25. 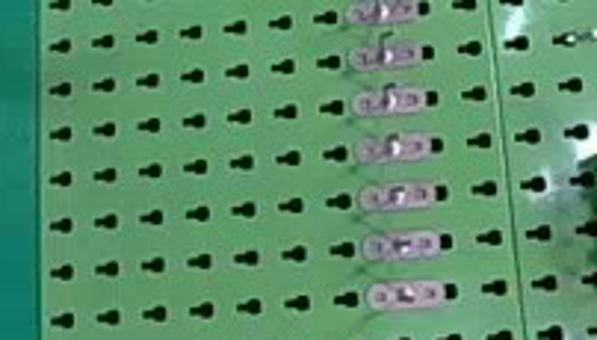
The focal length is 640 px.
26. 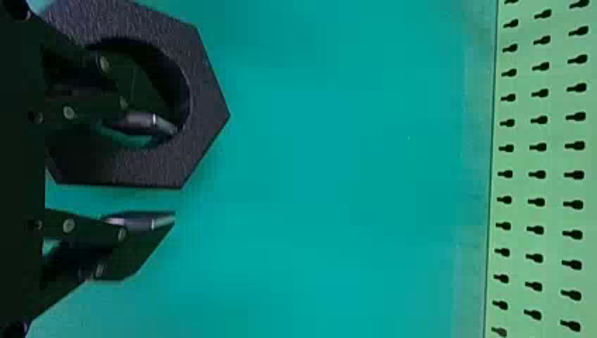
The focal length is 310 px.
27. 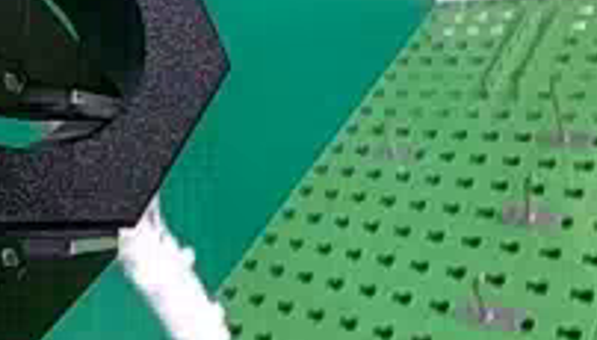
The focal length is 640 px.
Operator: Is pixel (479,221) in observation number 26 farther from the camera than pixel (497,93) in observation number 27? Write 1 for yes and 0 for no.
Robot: 0
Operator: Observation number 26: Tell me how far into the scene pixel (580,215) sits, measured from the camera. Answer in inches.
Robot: 19.8 in
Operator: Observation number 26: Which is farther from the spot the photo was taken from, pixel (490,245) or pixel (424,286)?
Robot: pixel (490,245)
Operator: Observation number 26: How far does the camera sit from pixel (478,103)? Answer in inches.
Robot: 22.3 in
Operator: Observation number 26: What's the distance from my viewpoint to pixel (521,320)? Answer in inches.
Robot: 21.7 in
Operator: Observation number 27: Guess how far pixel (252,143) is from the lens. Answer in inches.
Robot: 36.9 in
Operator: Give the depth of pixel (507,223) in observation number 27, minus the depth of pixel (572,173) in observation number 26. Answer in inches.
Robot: 9.5 in
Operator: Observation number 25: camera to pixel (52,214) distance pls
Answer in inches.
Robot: 28.5 in
